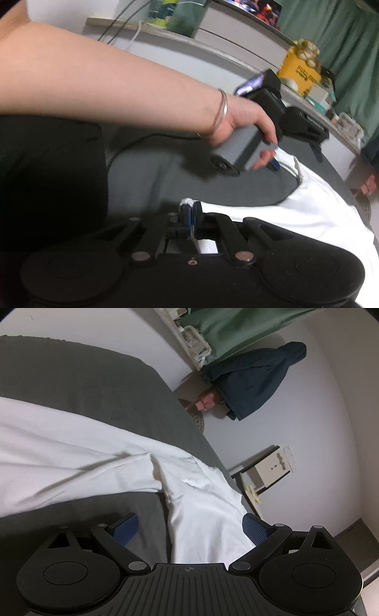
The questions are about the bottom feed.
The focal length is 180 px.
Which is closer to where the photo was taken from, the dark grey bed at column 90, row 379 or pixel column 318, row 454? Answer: It looks like the dark grey bed at column 90, row 379 is nearer.
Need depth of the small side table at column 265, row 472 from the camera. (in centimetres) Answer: Estimated at 181.3 cm.
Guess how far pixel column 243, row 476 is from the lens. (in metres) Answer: The depth is 1.858 m.
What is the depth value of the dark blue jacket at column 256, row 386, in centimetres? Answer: I'd estimate 121.0 cm.
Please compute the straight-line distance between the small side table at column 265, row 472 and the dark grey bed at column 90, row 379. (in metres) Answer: Close to 1.906 m.
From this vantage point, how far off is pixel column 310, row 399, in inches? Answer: Estimated at 57.8 in.
